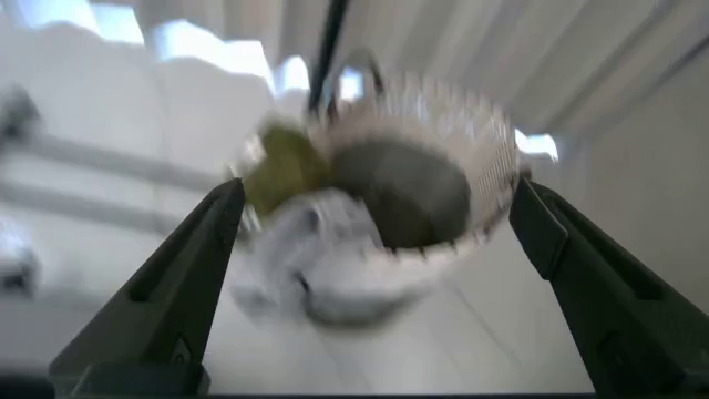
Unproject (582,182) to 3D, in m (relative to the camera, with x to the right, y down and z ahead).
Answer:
(0.744, -0.053, 1.141)

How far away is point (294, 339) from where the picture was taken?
2.617 ft

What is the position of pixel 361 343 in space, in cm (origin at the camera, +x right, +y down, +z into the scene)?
(2.5, 33.4, 83.0)

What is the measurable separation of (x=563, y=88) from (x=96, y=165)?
4.686ft

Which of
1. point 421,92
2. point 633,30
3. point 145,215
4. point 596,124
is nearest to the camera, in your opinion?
point 421,92

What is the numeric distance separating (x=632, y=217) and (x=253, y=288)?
1041mm

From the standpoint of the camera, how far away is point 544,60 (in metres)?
1.123

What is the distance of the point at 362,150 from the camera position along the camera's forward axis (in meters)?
0.793

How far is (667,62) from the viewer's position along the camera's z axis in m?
1.064

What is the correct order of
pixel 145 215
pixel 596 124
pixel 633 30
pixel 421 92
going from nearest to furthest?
pixel 421 92 < pixel 145 215 < pixel 633 30 < pixel 596 124

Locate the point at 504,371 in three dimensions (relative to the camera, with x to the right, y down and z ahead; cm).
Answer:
(38.0, 42.7, 87.6)

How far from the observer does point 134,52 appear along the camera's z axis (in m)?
1.156

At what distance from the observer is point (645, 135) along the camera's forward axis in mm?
1000

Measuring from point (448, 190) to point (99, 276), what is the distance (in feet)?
2.611

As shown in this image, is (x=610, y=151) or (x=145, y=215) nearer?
(x=145, y=215)

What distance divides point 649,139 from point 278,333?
1.115 metres

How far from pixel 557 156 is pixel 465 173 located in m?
0.822

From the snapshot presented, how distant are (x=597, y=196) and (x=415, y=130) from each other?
2.289ft

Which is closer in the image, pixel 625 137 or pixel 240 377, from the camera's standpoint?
pixel 240 377

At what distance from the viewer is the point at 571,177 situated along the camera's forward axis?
1186 mm

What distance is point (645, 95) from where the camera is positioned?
1.050m

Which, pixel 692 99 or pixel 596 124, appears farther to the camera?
pixel 596 124

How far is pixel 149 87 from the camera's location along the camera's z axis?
1.095m
